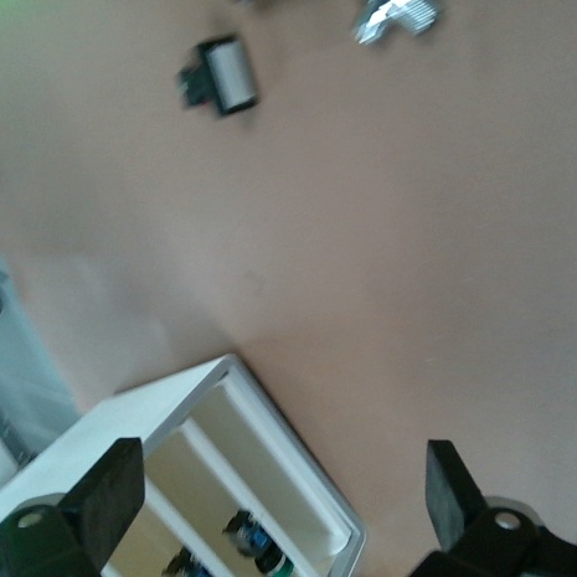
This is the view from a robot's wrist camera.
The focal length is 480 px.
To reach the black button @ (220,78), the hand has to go left.
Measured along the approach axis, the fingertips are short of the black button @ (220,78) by 17.9 centimetres.
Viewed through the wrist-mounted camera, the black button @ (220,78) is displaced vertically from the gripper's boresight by 18.8 centimetres up.
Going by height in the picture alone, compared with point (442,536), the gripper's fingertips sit higher.
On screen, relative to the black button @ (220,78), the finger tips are lower.
